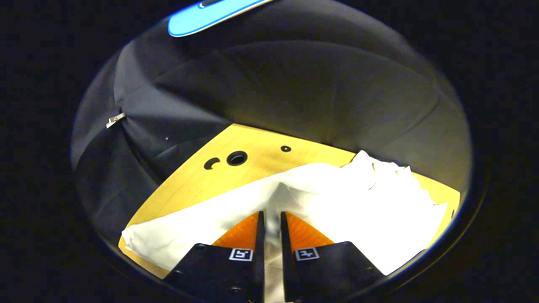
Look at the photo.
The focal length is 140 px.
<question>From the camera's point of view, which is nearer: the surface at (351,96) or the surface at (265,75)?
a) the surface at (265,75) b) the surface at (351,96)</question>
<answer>b</answer>
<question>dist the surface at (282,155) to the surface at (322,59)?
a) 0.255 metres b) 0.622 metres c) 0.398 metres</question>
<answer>a</answer>
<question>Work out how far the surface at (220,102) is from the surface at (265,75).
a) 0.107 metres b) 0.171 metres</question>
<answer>b</answer>
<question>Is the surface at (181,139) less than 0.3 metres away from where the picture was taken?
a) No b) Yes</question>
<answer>a</answer>
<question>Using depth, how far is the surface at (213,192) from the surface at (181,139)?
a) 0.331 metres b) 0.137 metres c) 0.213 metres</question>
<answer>a</answer>
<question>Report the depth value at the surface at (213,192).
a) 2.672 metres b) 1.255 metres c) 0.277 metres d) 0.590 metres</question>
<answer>c</answer>
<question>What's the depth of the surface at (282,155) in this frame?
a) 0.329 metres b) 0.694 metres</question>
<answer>a</answer>
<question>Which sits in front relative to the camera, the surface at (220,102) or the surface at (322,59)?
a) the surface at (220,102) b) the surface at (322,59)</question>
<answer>b</answer>
